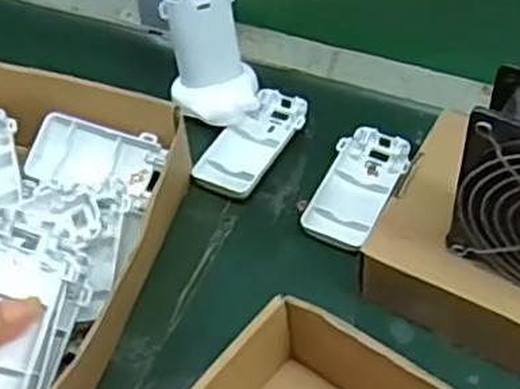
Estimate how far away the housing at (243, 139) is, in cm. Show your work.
Opposite edges: (288, 95), (213, 191)
Actual size ≈ 8.7 cm
Size in the image = sqrt((288 - 213)^2 + (191 - 95)^2) = 122 px
Focal length ≈ 760 px
Depth = focal length * actual size / size in the image = 760 * 8.7 / 122 = 54.2 cm
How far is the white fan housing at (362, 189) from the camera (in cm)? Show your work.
Opposite edges: (385, 133), (328, 243)
Actual size ≈ 8.6 cm
Size in the image = sqrt((385 - 328)^2 + (243 - 133)^2) = 124 px
Depth = focal length * actual size / size in the image = 760 * 8.6 / 124 = 52.7 cm
